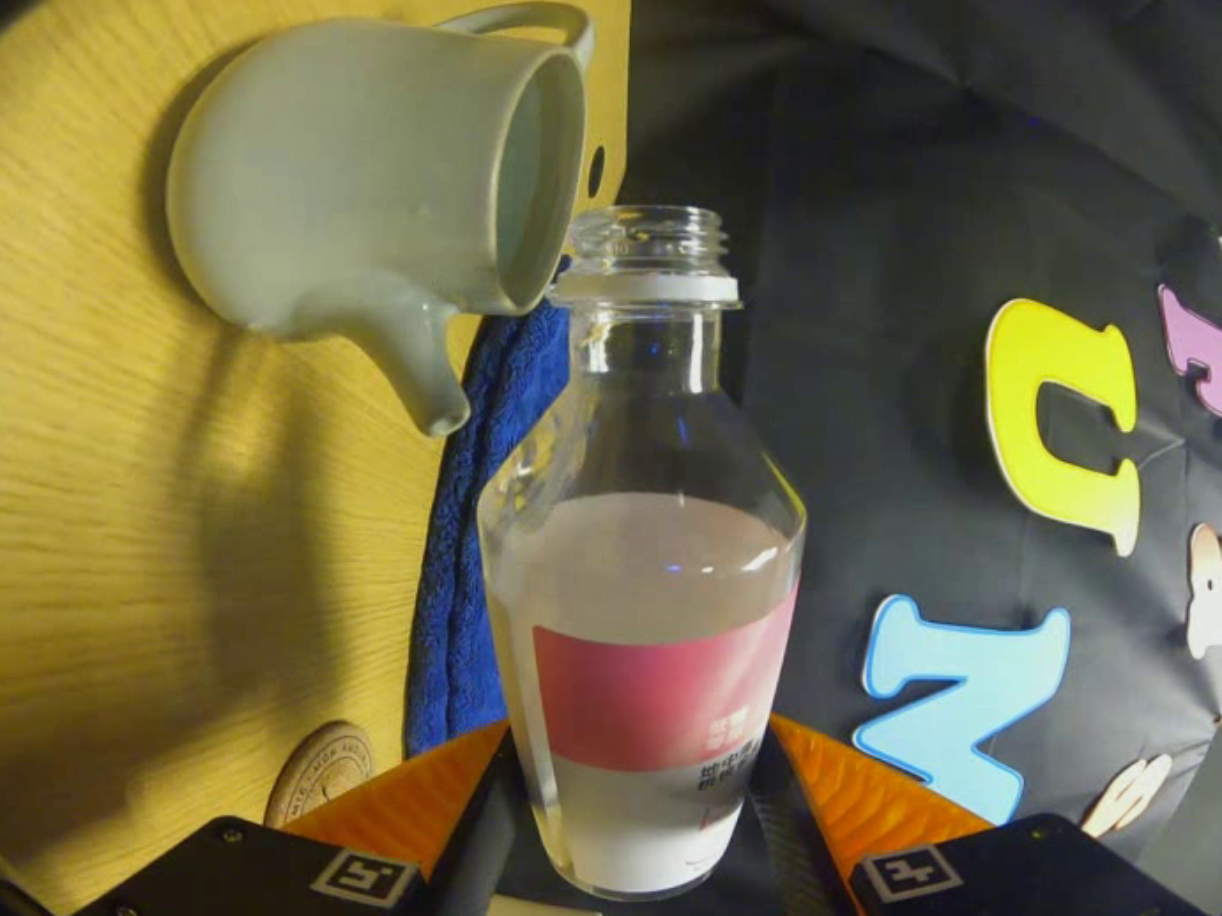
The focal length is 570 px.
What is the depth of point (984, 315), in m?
0.586
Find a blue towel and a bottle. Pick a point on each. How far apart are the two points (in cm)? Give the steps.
Blue towel: pixel (515, 365), depth ≈ 27.4 cm
Bottle: pixel (641, 506), depth ≈ 8.4 cm
Offset in the image plane ≈ 9.2 cm
Depth offset = 27.4 - 8.4 = 19.0 cm
Total distance = √(offset in the image plane² + depth offset²) = √(9.2² + 19.0²) = 21.1 cm
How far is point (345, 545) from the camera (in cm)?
18.1
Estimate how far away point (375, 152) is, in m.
0.061
